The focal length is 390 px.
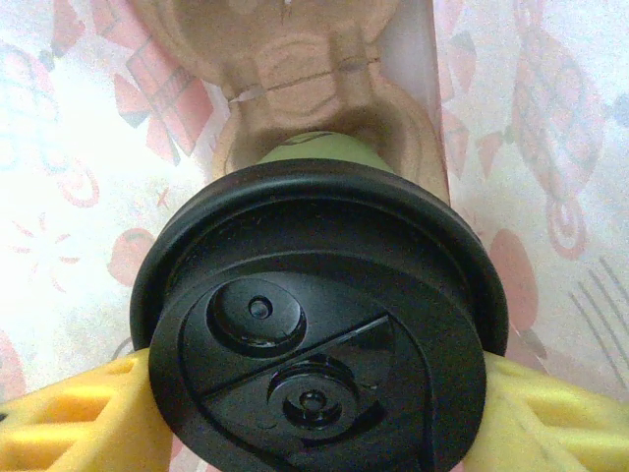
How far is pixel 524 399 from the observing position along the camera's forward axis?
6.9 cm

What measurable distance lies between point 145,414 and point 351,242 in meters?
0.053

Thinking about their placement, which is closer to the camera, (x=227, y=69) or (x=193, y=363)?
(x=193, y=363)

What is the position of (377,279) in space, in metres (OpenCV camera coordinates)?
(0.011, 0.007, 0.065)

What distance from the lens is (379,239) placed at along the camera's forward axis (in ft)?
0.225

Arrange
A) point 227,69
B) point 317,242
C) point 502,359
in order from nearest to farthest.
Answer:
point 317,242
point 502,359
point 227,69

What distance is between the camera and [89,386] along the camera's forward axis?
7.3 centimetres

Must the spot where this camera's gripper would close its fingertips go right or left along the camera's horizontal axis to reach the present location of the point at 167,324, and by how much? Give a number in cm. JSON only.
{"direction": "left", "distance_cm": 2.9}

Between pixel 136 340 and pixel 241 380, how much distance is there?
29mm

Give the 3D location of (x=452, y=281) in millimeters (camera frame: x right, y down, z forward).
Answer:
(27, 9, 73)

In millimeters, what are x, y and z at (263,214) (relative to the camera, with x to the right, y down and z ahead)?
(-9, -4, 73)

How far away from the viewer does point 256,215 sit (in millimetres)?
73

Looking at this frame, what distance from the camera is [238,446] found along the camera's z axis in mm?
85

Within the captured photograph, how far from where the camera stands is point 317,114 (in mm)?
161

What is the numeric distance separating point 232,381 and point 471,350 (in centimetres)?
4.7

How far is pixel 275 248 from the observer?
0.213 feet

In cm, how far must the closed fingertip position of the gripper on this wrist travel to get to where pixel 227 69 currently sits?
12.9

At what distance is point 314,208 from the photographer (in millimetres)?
72

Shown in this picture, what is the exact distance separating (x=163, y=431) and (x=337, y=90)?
0.438 feet

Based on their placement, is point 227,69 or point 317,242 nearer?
point 317,242

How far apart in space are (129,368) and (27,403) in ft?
0.059

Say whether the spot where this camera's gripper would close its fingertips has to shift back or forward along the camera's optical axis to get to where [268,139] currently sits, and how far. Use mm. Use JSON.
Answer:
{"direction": "forward", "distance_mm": 73}

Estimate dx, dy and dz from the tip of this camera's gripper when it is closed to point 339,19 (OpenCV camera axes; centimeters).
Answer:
(0.9, -11.9, 5.8)

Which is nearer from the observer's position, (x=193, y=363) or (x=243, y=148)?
(x=193, y=363)

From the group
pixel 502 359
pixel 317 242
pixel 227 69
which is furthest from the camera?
pixel 227 69

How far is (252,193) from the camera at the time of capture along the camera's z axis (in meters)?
0.072
